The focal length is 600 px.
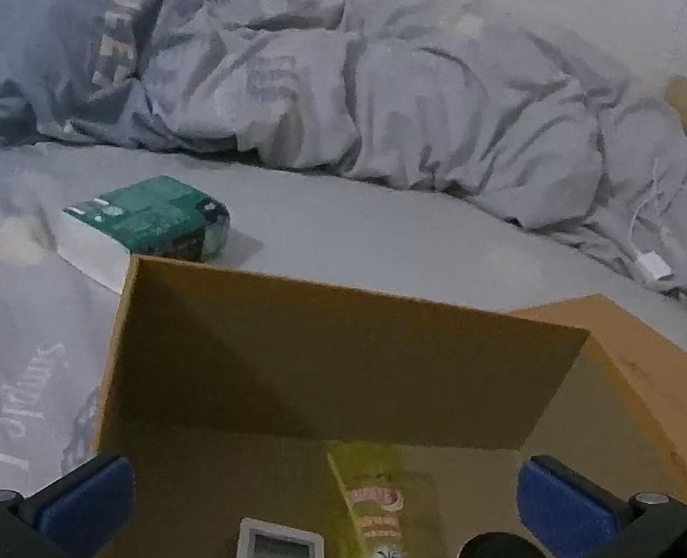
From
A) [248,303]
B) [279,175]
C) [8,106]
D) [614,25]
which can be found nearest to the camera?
[248,303]

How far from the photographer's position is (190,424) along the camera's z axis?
13.37 inches

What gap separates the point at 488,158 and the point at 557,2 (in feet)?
2.16

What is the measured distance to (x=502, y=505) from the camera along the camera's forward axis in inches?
14.05

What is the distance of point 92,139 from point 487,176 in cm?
61.3

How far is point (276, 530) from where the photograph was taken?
0.29m

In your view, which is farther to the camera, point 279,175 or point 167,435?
point 279,175

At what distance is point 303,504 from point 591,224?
803 mm

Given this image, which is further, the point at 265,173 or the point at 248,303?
the point at 265,173

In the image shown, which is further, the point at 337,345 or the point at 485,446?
the point at 485,446

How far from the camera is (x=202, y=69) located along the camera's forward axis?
0.83m

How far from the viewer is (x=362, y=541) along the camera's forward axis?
27.5 centimetres

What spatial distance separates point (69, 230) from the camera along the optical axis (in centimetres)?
47.1

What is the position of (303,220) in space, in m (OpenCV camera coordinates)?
(-0.046, -0.069, 0.706)

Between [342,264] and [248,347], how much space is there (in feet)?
1.04

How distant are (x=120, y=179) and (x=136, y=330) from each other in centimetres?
42.5

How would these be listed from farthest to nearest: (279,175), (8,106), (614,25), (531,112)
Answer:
(614,25), (531,112), (279,175), (8,106)

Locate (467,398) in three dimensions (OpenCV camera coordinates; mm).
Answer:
(79, 75, 373)

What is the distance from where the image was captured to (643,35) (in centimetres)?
136.3

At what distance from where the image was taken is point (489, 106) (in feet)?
3.23

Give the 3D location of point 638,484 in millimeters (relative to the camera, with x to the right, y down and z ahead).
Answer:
(167, 113, 297)

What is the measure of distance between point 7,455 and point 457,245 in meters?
0.61

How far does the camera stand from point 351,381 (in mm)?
343
